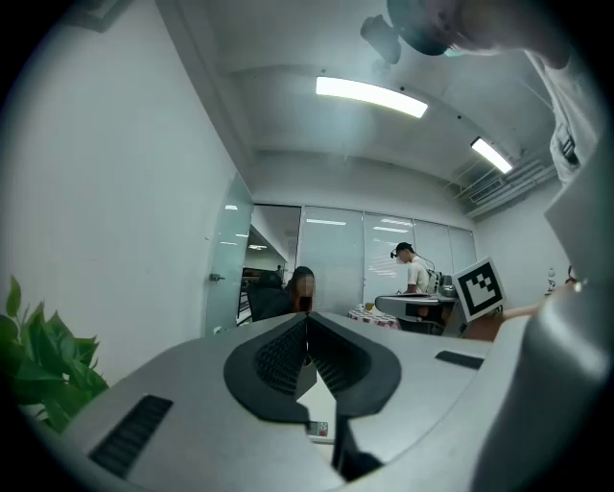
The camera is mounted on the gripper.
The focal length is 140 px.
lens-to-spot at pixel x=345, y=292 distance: 2.19 m
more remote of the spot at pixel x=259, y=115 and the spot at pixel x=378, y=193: the spot at pixel x=378, y=193
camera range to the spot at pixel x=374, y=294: 2.19 m
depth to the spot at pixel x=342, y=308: 2.13 m
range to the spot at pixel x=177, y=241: 0.98 m
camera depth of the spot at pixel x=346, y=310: 2.12 m
